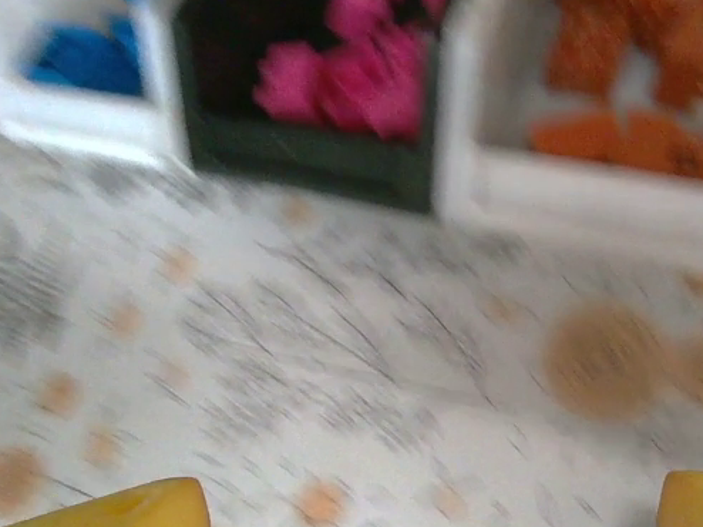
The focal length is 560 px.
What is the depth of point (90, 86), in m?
0.27
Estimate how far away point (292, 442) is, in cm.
22.1
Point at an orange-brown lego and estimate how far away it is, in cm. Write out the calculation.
Pixel: (591, 42)
Edge pixels: (555, 43), (622, 57)
Apparent size = √((622 - 555)² + (57 - 43)²) = 68 px
Physical size ≈ 3.0 cm
Depth = focal length × physical size / apparent size = 560 × 3.0 / 68 = 24.7 cm
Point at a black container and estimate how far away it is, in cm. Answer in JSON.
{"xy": [225, 32], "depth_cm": 23.8}
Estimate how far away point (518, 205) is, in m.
0.20
